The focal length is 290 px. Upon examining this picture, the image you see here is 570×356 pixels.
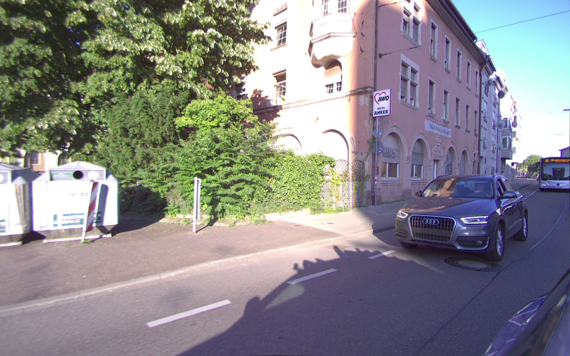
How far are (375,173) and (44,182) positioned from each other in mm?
11961

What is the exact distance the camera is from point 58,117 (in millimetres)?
9254

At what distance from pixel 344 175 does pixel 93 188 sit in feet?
29.2

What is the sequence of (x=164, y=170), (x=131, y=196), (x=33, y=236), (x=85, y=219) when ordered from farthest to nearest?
(x=131, y=196)
(x=164, y=170)
(x=33, y=236)
(x=85, y=219)

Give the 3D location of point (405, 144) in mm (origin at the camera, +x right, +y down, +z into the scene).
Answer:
(6830, -1577, 16162)

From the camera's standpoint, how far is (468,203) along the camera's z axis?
5.43 m

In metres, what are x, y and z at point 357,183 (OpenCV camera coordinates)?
(3.33, 0.37, 12.81)

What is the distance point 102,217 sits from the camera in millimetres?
6455

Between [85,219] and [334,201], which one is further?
[334,201]

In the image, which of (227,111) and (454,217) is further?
(227,111)

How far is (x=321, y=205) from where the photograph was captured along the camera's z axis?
11.1 metres

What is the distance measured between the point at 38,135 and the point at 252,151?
6.49 meters

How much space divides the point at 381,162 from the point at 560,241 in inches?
315

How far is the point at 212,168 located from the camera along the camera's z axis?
29.3ft

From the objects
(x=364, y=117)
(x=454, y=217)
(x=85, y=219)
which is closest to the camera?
(x=454, y=217)

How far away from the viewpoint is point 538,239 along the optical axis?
23.0 ft

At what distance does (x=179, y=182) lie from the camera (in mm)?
8848

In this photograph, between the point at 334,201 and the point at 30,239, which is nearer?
the point at 30,239

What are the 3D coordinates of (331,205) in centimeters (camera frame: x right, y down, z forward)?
(196, 116, 1152)

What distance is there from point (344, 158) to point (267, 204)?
460 cm

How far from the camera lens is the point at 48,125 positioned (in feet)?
28.9

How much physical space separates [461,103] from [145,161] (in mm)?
23784

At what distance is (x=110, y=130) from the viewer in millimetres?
9568
